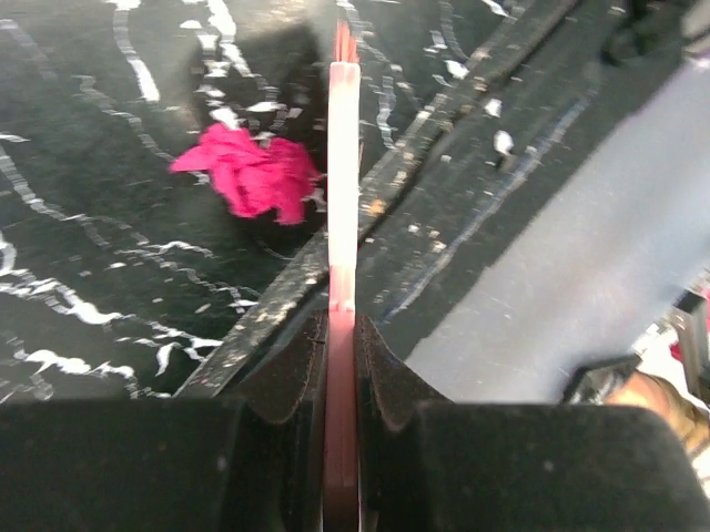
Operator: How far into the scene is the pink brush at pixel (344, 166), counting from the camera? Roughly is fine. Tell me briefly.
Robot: Somewhere near 14 centimetres.
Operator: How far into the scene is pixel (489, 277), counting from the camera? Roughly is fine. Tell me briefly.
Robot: Somewhere near 38 centimetres.
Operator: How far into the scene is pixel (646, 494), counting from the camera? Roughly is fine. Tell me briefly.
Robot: Somewhere near 3 centimetres.
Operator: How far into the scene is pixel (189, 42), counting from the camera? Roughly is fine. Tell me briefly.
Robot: Somewhere near 19 centimetres.
